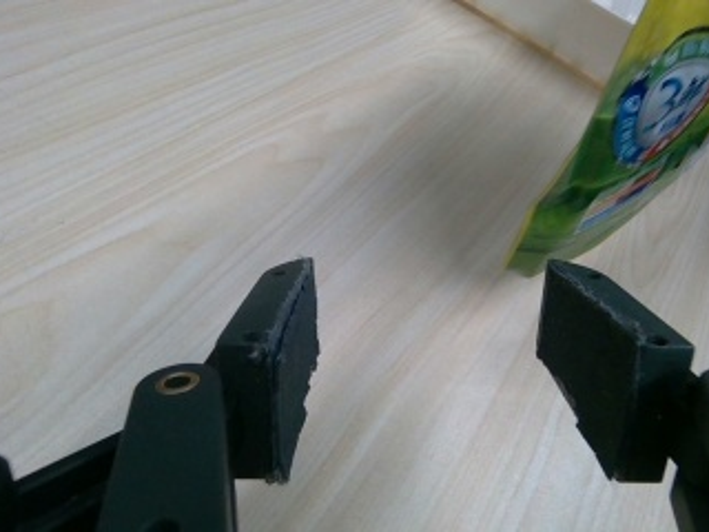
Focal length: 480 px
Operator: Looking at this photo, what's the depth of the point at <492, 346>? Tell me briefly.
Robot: 20.2 cm, roughly.
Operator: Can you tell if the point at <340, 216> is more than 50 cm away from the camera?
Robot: No
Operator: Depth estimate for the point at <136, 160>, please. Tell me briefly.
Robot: Depth: 22.2 cm.
